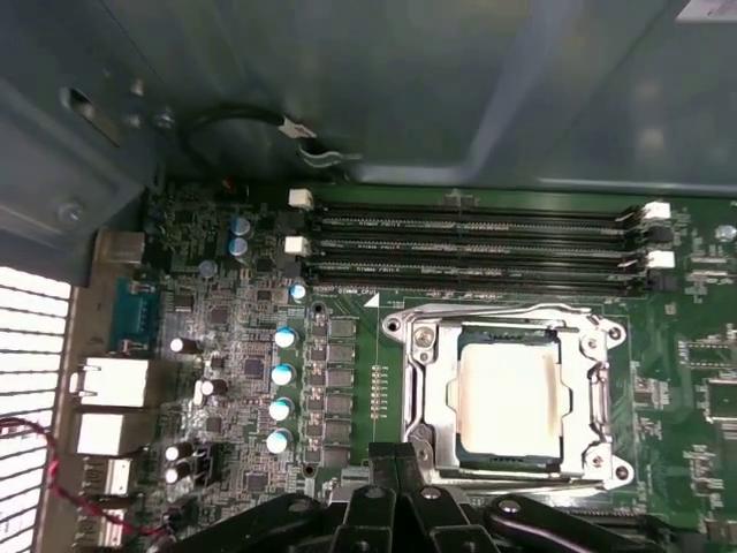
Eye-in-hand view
- How far off is the surface at (318, 383) from whoever took this picture? Round it.
- I'd estimate 19cm.
- From the camera, how far is the cpu seen at (509, 398)? Round it.
- The camera is 18cm from the cpu seen at (509, 398).
- Calculate the distance from the metal-framed socket seen at (601, 381) to the cpu seen at (509, 398). Round it.
- I get 4cm.
- What is the depth value of the surface at (29, 256)? Round it.
- 14cm or so.
- Give the depth of the metal-framed socket seen at (601, 381) relative to the camera. Round it.
- About 18cm from the camera.
